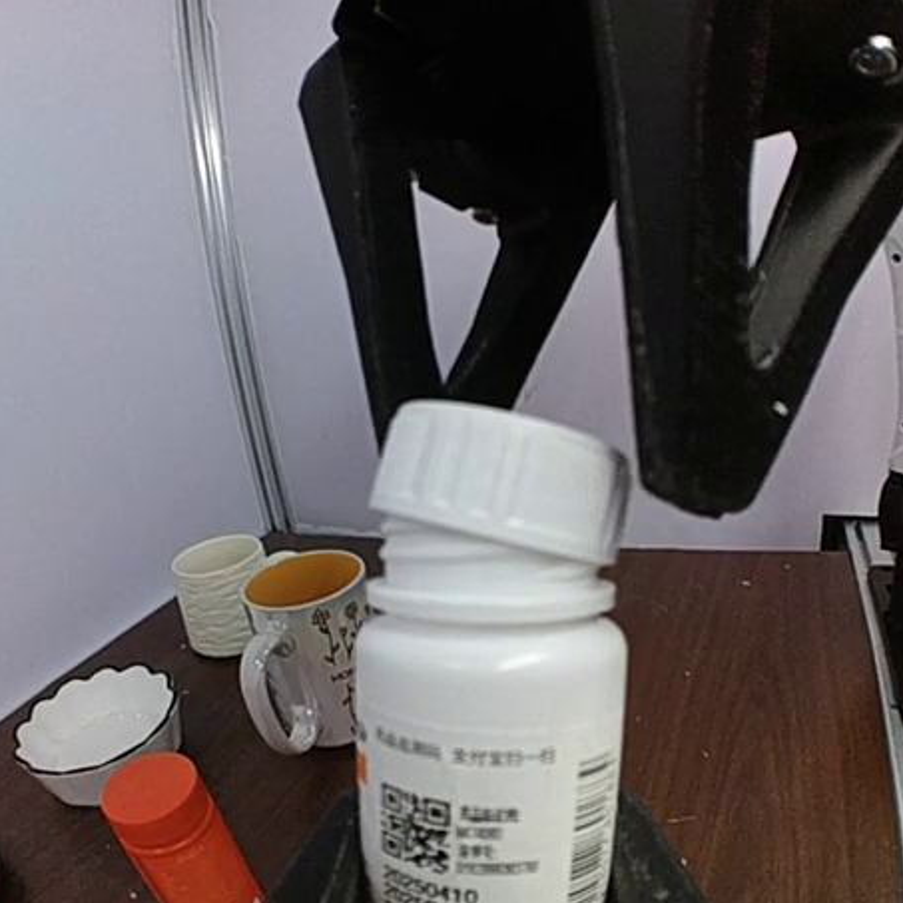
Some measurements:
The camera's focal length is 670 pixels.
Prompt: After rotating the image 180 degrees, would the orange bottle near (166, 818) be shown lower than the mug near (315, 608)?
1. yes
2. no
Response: 2. no

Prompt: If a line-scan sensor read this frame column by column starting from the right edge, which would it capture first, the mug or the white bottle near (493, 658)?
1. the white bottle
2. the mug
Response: 1. the white bottle

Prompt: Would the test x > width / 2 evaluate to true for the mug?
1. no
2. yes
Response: 1. no

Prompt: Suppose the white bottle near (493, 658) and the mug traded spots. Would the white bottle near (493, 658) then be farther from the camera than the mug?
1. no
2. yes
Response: 2. yes

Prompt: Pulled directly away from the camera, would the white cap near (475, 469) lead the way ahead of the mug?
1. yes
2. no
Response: 2. no

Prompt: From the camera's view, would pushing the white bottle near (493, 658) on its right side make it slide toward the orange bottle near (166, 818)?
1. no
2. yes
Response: 2. yes

